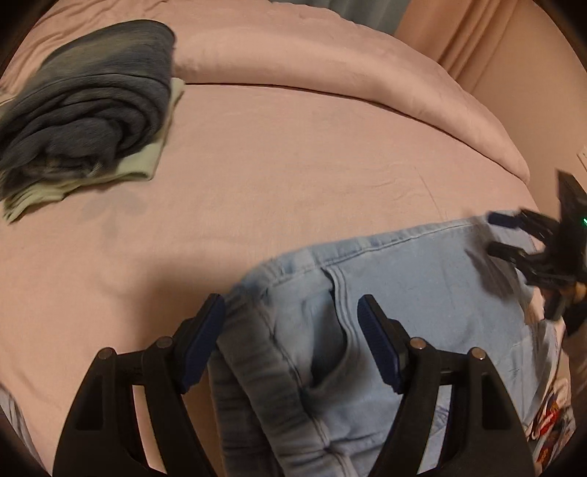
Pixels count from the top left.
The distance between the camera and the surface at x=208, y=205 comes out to 16 cm.
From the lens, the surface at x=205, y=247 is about 15 cm away.
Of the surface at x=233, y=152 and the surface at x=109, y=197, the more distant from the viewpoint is the surface at x=233, y=152.
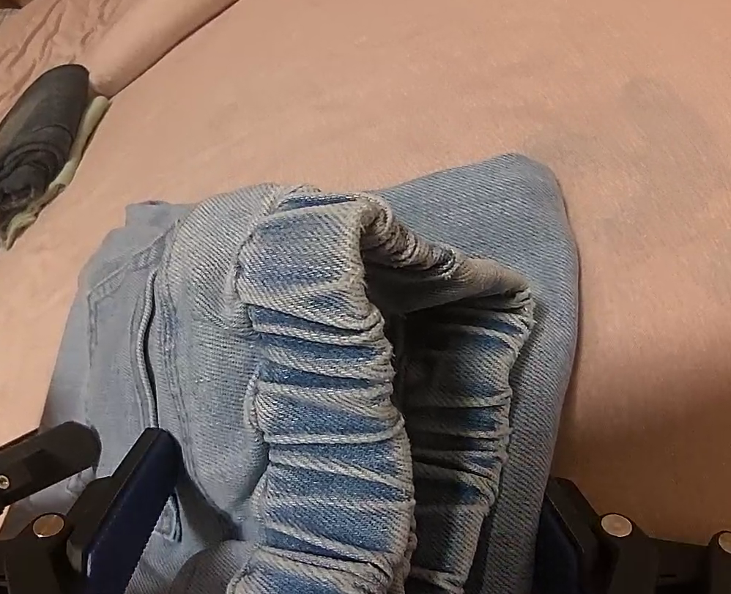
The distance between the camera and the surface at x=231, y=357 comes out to 8 cm.
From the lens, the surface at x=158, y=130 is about 36 cm away.
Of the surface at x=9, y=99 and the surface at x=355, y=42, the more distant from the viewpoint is the surface at x=9, y=99.
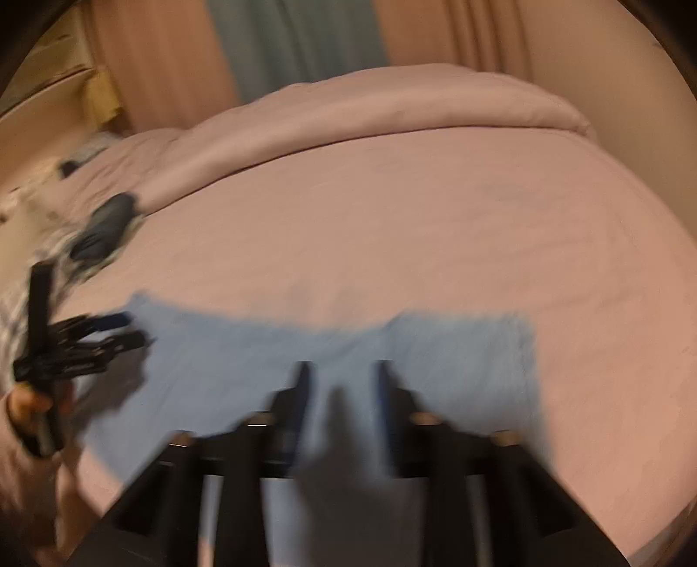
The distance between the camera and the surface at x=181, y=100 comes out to 86 cm.
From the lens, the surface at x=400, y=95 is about 37 cm away.
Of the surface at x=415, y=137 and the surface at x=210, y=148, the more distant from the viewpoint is the surface at x=210, y=148.
